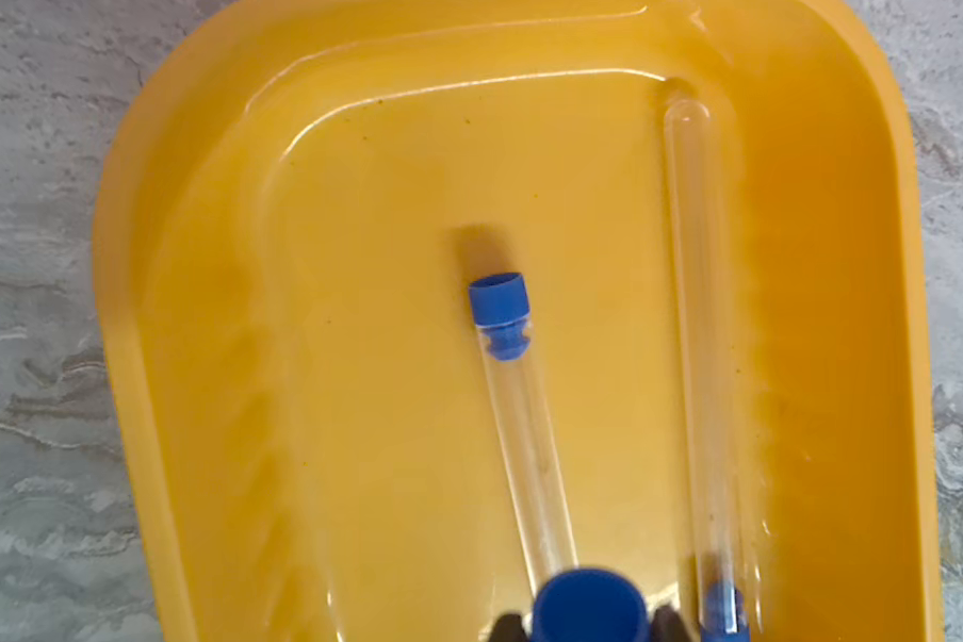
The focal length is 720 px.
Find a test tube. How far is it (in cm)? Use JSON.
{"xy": [686, 122], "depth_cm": 20.6}
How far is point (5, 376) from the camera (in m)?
0.18
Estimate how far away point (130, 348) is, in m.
0.12
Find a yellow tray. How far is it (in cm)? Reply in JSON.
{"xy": [395, 131], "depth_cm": 19.0}
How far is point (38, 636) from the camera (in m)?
0.18
